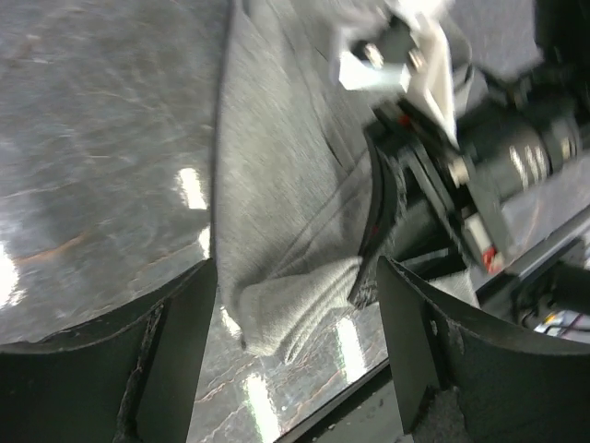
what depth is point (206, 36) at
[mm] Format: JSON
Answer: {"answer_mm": 198}
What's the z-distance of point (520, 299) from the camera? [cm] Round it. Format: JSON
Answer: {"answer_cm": 43}
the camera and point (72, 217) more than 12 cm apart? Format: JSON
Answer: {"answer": true}
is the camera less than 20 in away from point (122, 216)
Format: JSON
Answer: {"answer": true}
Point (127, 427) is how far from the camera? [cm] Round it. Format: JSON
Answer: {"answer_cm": 8}
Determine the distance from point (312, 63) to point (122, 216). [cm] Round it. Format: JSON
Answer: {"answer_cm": 15}
